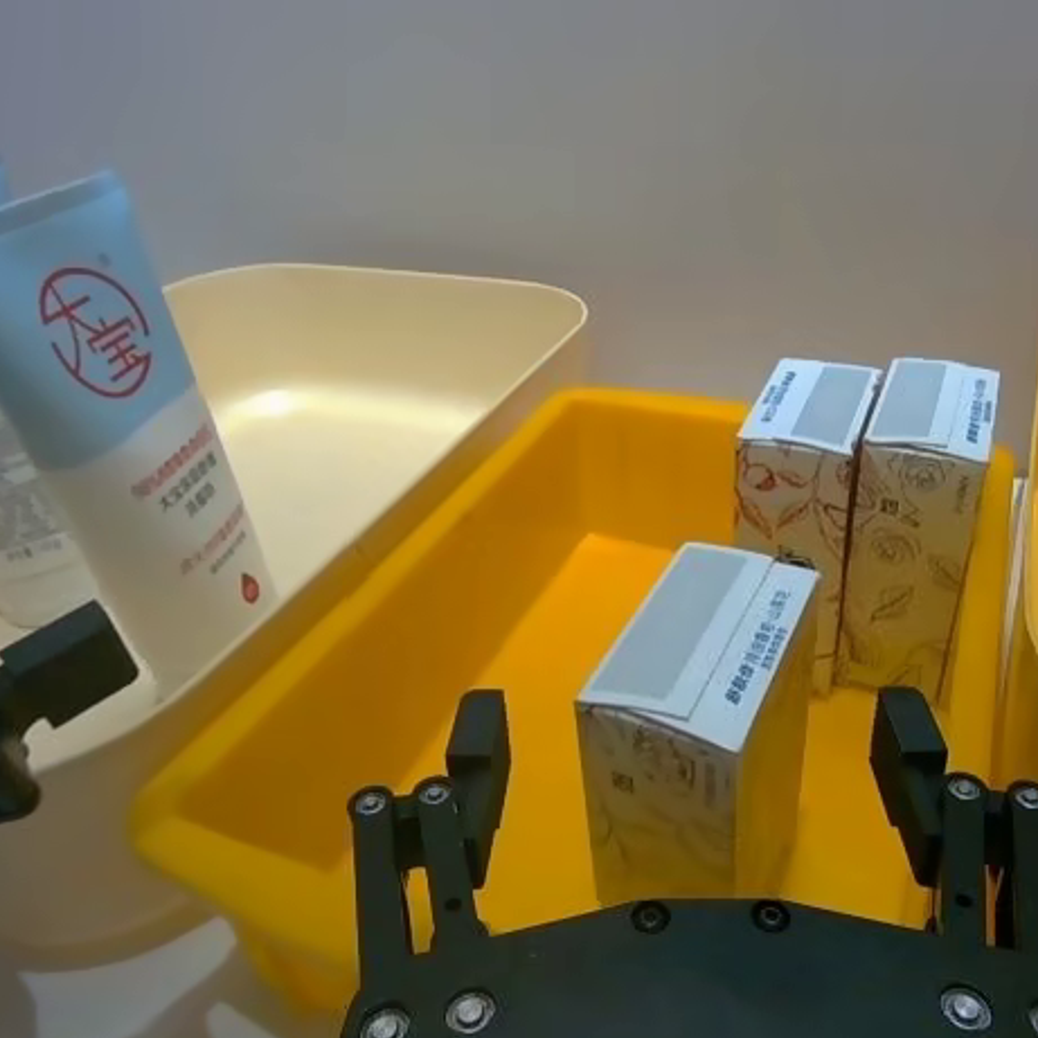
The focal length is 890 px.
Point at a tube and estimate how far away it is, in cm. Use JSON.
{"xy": [46, 282], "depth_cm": 23.9}
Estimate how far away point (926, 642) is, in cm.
28.6
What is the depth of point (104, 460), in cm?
25.2
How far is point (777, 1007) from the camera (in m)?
0.10
